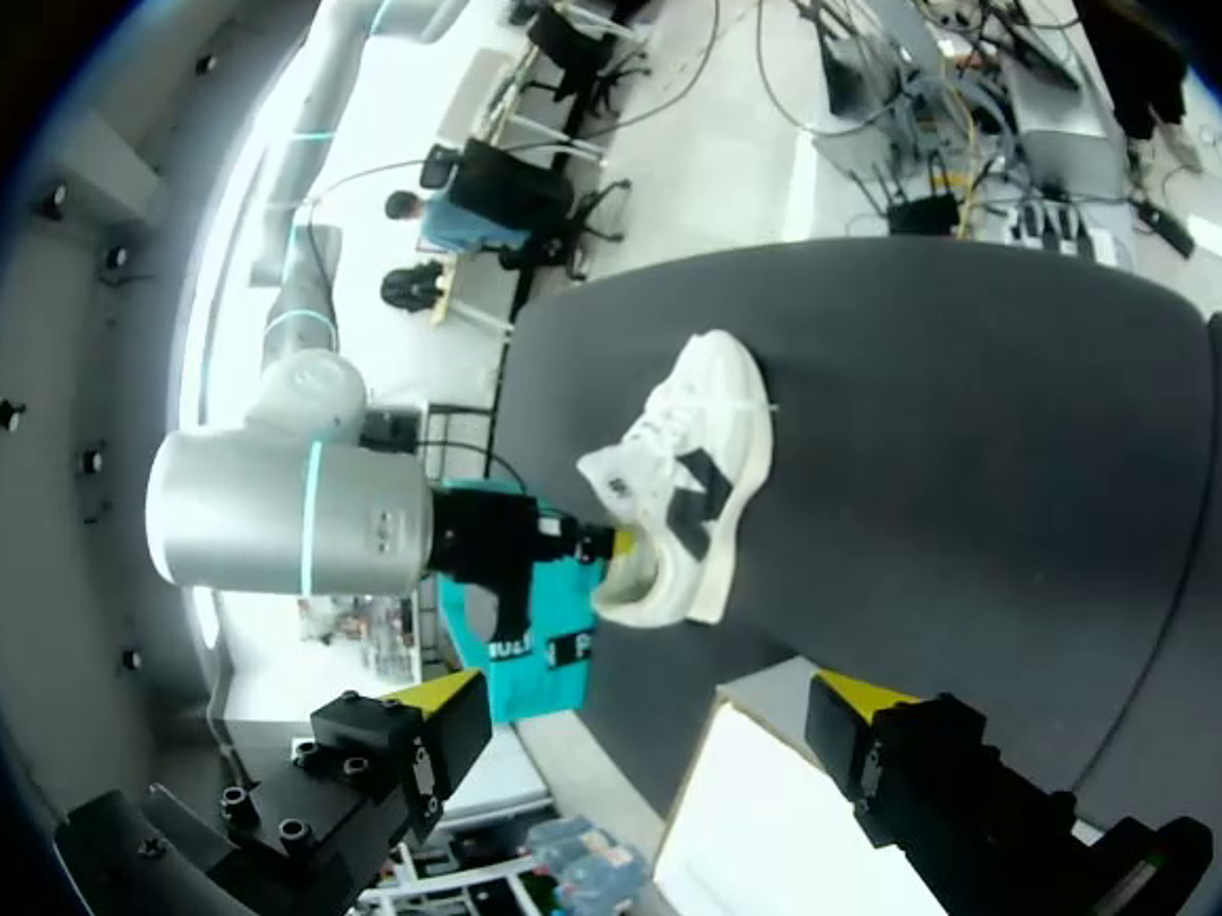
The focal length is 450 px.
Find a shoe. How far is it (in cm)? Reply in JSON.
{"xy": [680, 478], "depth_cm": 37.9}
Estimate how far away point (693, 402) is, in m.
0.38
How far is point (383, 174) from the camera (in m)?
2.09
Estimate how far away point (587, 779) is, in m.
2.24
